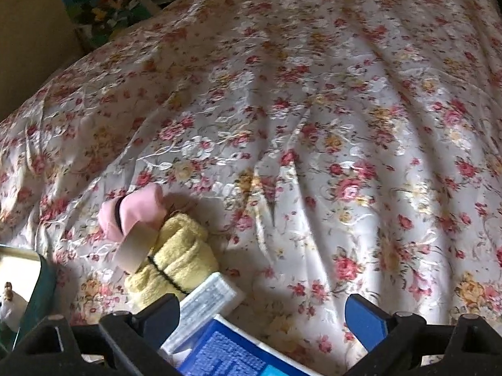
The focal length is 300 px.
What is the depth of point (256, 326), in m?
0.248
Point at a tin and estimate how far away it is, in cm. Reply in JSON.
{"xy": [46, 285], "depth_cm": 27.0}
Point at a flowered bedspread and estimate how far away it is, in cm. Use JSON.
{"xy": [338, 139], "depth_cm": 33.2}
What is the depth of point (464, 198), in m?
0.262
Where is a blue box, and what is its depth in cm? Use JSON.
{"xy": [228, 358], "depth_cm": 18.6}
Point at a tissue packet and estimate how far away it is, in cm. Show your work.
Location: (212, 301)
Endpoints: (182, 300), (206, 325)
Apparent size = sqrt((206 - 182)**2 + (325 - 300)**2) = 35 px
Real size ~ 2.6 cm
Depth = focal length * real size / apparent size = 300 * 2.6 / 35 = 22.3 cm
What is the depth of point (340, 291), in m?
0.242
